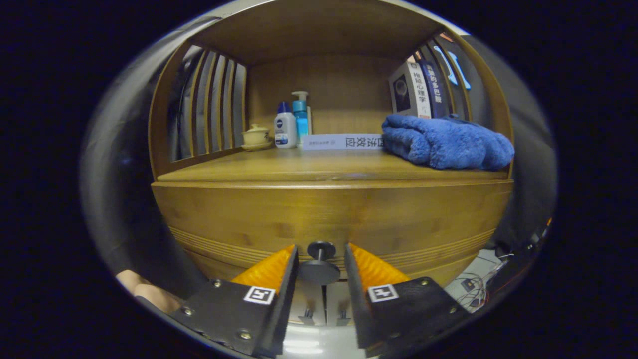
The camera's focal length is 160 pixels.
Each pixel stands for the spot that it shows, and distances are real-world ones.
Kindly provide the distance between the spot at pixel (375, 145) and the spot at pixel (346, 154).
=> About 9.7 cm
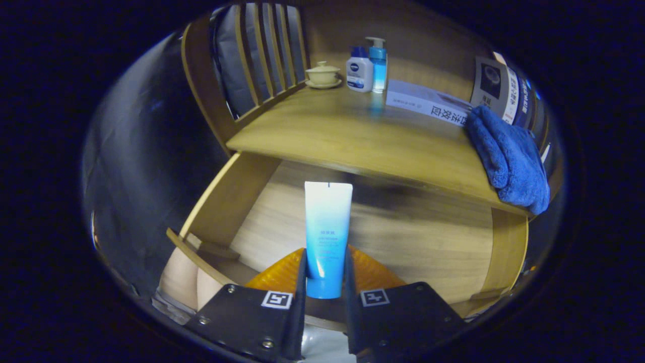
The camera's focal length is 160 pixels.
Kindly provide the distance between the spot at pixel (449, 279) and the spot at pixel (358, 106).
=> About 36.3 cm
